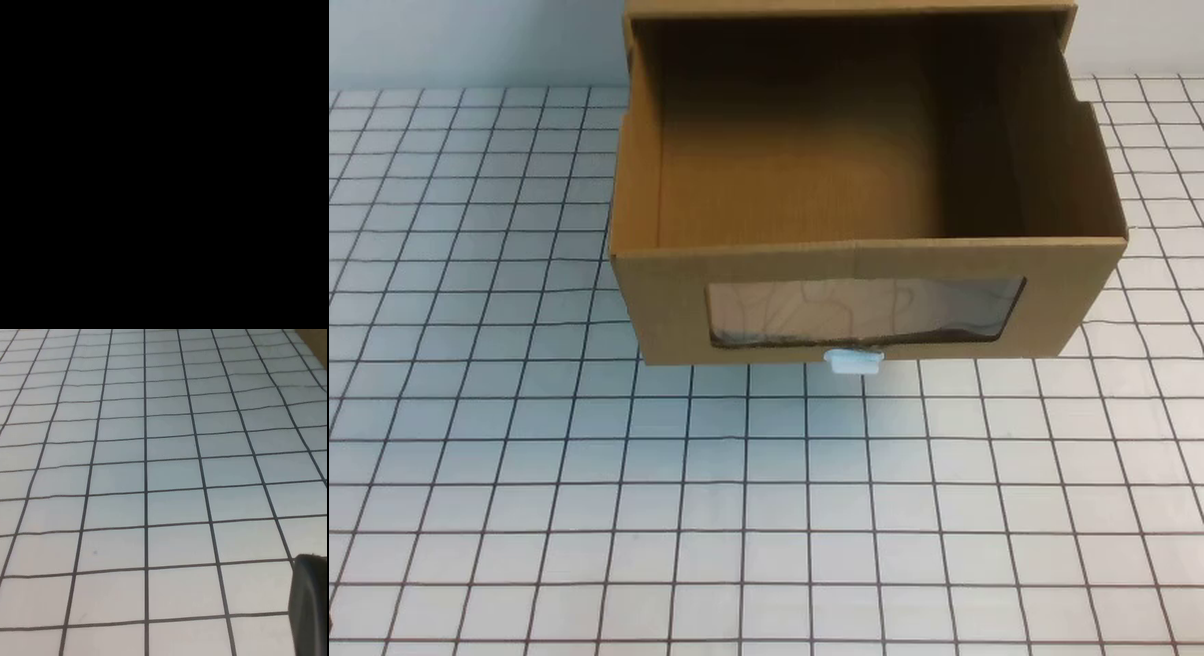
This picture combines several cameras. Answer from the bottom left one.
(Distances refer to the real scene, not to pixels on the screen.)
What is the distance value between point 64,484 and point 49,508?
32 mm

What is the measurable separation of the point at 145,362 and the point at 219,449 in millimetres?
216

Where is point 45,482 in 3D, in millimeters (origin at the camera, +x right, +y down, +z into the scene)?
(-101, -8, 359)

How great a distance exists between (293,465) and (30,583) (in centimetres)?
22.9

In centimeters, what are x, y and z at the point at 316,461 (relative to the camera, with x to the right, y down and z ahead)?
(13.1, -2.7, 35.5)

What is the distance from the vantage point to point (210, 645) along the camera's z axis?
9.22 inches

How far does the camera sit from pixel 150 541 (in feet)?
0.977

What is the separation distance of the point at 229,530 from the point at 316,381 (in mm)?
254

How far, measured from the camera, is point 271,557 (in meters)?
0.279

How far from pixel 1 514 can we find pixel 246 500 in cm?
19.3

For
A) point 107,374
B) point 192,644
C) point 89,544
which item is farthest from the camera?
point 107,374

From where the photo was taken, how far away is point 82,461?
1.242 feet

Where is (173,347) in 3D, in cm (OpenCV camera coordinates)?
(1.3, -19.6, 56.5)

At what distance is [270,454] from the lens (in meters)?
0.368

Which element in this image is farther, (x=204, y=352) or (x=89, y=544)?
(x=204, y=352)

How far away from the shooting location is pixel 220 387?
46.9cm

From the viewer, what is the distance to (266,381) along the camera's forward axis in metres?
0.472

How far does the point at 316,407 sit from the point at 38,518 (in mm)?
291

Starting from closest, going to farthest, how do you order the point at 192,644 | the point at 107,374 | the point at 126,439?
the point at 192,644 < the point at 126,439 < the point at 107,374

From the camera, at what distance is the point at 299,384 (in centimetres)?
46.1

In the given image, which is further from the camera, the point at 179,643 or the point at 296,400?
the point at 296,400

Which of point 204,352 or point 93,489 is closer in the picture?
point 93,489

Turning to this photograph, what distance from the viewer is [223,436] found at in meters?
0.394
